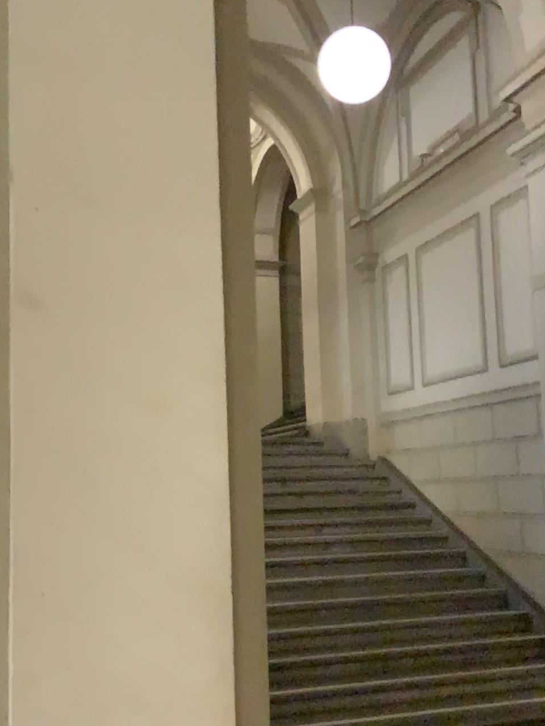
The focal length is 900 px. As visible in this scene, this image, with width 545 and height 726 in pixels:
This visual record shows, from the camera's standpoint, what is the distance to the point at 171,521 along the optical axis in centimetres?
229

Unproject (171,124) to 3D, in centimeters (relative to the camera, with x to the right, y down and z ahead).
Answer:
(-27, -64, 244)

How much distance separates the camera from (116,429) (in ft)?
7.54

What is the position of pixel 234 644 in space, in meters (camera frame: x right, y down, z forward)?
(-0.10, 0.76, 2.39)

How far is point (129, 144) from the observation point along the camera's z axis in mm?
2409

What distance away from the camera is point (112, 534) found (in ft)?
7.39

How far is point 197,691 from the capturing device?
2246 millimetres

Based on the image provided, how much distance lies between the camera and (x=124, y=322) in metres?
2.34

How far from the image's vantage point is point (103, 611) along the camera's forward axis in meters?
2.21

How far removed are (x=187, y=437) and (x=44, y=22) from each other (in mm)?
1155

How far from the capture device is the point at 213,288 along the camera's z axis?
7.89 ft

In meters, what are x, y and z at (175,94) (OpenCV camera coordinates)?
(-0.26, -0.73, 2.46)

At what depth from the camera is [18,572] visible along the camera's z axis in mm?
2173

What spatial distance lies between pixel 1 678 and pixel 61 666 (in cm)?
20
